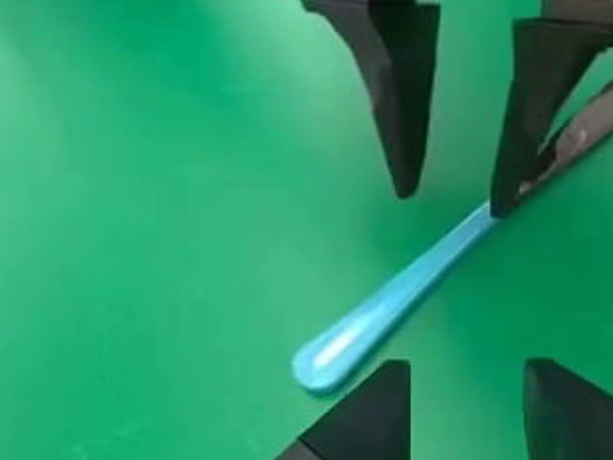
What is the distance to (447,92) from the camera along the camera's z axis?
31.6 cm

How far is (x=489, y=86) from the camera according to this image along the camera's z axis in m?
0.308

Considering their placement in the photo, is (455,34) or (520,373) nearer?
(520,373)

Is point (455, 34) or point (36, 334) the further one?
point (455, 34)

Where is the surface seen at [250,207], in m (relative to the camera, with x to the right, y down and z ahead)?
(-0.024, -0.010, 0.307)

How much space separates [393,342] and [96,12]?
35.6 centimetres

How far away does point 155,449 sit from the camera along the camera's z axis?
239 mm

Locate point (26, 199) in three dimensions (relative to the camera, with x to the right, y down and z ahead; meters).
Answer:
(-0.143, -0.015, 0.366)

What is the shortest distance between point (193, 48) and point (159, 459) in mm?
261

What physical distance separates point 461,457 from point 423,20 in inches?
6.21

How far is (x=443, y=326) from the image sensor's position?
23.1cm

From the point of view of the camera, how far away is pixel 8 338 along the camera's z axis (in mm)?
301

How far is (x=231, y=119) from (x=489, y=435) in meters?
0.222

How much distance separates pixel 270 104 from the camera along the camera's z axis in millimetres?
355

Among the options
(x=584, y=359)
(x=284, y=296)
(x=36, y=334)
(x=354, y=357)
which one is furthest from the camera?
(x=36, y=334)

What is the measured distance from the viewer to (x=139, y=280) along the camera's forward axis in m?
0.299

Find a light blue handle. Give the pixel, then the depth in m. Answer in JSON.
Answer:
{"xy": [409, 298], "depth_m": 0.240}

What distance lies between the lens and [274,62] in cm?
37.8
